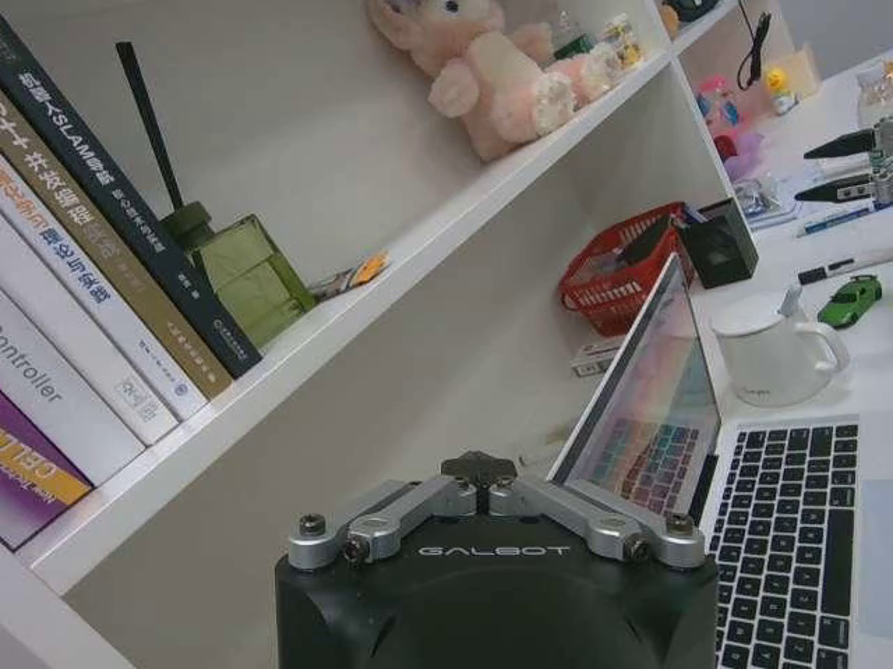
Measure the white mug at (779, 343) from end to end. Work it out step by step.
Actual span: about 12.0 cm
Edges: (758, 291), (802, 400)
Span in the image = sqrt((802 - 758)^2 + (400 - 291)^2) = 118 px
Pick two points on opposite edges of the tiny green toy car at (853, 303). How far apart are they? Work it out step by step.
Actual span: about 4.1 cm
Edges: (838, 288), (863, 313)
Span in the image = sqrt((863 - 838)^2 + (313 - 288)^2) = 35 px
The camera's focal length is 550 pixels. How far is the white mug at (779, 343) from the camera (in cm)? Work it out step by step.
Distance = focal length * actual span / span in the image = 550 * 12.0 / 118 = 55.9 cm
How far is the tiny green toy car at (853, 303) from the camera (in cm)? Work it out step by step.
Distance = focal length * actual span / span in the image = 550 * 4.1 / 35 = 64.4 cm
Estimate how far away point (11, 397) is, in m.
0.270
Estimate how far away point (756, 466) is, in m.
0.500
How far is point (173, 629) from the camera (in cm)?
45.5
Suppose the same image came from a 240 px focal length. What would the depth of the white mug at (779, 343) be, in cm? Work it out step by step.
Distance = focal length * actual span / span in the image = 240 * 12.0 / 118 = 24.4 cm
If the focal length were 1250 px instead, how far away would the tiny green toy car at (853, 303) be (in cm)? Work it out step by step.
Distance = focal length * actual span / span in the image = 1250 * 4.1 / 35 = 146.4 cm
